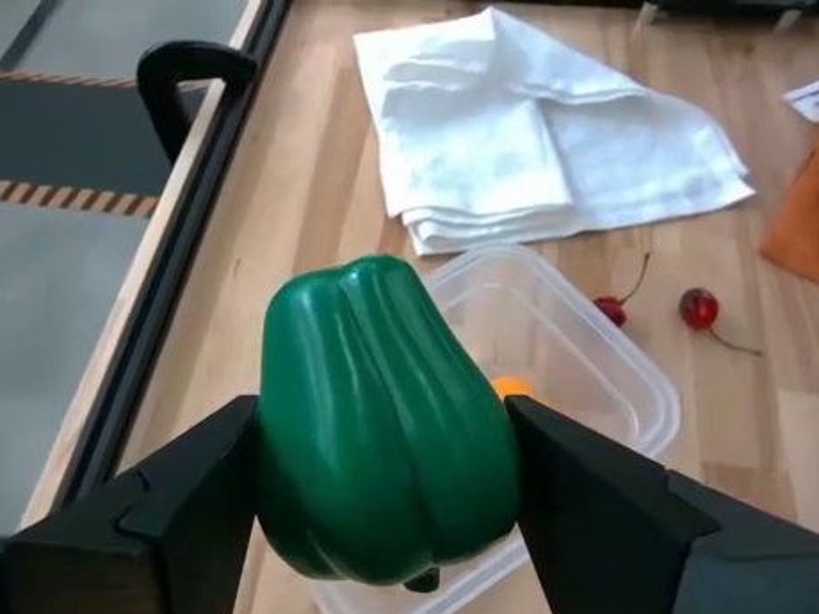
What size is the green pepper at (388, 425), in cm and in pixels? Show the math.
True size ≈ 5.3 cm
Endpoints: (388, 257), (388, 584)
Size in pixels = 584 - 257 = 327 px
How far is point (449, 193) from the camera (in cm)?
39.7
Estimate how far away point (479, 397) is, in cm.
9.1
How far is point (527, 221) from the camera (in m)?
0.39
